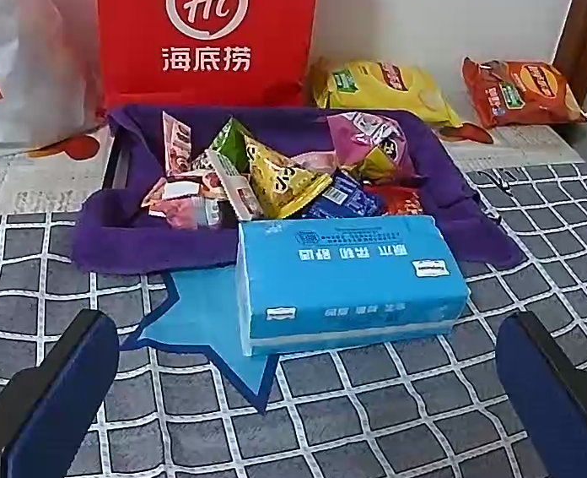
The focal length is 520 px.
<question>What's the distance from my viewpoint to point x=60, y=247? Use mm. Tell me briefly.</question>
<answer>The depth of point x=60, y=247 is 406 millimetres.</answer>
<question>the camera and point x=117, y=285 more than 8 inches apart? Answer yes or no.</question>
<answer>Yes</answer>
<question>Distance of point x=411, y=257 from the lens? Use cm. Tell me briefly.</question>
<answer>The camera is separated from point x=411, y=257 by 37 centimetres.</answer>
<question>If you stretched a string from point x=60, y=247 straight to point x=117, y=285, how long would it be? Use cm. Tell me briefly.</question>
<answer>Taking depth into account, point x=60, y=247 and point x=117, y=285 are 7 centimetres apart.</answer>
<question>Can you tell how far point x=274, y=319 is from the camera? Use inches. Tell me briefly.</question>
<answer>Point x=274, y=319 has a depth from the camera of 13 inches.</answer>
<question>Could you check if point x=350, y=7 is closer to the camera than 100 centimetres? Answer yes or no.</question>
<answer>Yes</answer>
